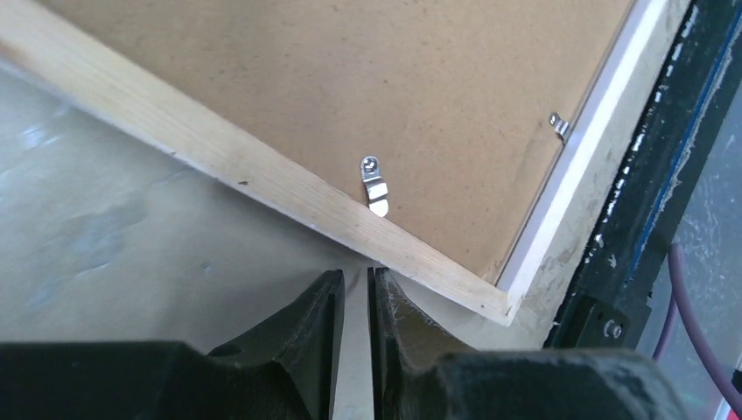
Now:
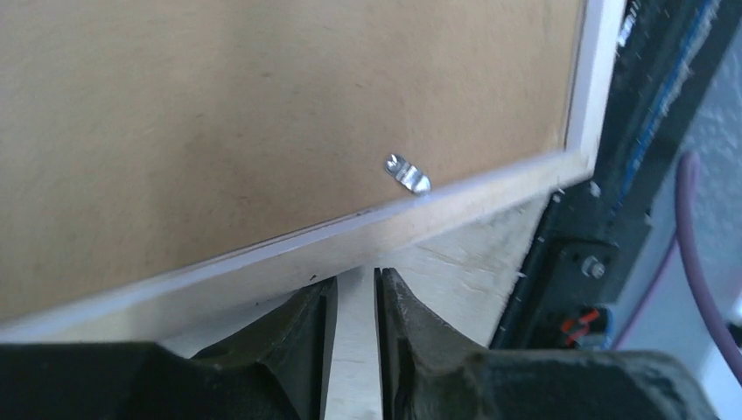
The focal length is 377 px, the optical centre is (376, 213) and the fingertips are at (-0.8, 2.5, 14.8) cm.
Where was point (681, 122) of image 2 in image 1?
[671, 222]
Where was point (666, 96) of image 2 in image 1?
[662, 197]
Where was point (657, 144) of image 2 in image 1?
[655, 236]
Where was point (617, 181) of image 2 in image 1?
[627, 259]
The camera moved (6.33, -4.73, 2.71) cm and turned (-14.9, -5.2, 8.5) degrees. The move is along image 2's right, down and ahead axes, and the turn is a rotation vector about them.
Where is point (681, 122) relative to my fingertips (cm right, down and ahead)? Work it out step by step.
Same point in image 1: (671, 222)
Lens distortion: small
Without the rotation = (671, 222) rotated by (14.9, 5.2, -8.5) degrees = (736, 66)
Disparity in y = 66 − 122 = -56 px
Pixels from centre = 66 − 213 = -147 px
Depth = (focal length × move down − pixels from centre × move ahead) ÷ disparity = (377 × (-4.73) − (-147) × 2.71) ÷ (-56) = (-1783.21 − (-398.37)) ÷ (-56) = -1384.84 ÷ (-56) = 24.7 cm
Right of the camera ≈ 20.3 cm
Down from the camera ≈ -6.0 cm
Offset = (right, down, depth) − fingertips = (20.3, -6.0, 24.7) − (-0.8, 2.5, 14.8) = (21.1, -8.5, 9.9) cm
Is that point where the fingertips would close? no
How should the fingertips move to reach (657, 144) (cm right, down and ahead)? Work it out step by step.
Same point in image 1: (655, 236)
Lens distortion: small
Without the rotation = (655, 236) rotated by (14.9, 5.2, -8.5) degrees = (716, 85)
Disparity in x = 716 − 657 = 59 px
Pixels from centre = 716 − 376 = 340 px
Depth = (focal length × move right − pixels from centre × move ahead) ÷ disparity = (377 × 6.33 − 340 × 2.71) ÷ 59 = (2386.41 − 921.4) ÷ 59 = 1465.01 ÷ 59 = 24.8 cm
Right of the camera ≈ 18.7 cm
Down from the camera ≈ -4.6 cm
Offset = (right, down, depth) − fingertips = (18.7, -4.6, 24.8) − (-0.8, 2.5, 14.8) = (19.5, -7.1, 10.0) cm
Is that point where the fingertips would close? no
